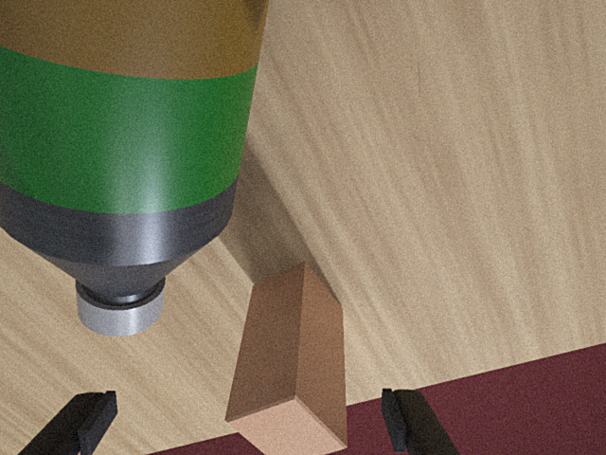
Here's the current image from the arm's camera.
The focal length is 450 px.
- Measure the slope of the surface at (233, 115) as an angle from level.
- 67°.
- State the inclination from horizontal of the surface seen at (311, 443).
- 0°.
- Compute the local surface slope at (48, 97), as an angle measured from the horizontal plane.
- 4°.
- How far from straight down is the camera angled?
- 34°.
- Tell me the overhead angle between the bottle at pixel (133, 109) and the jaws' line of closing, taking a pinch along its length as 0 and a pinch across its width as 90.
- 77°.
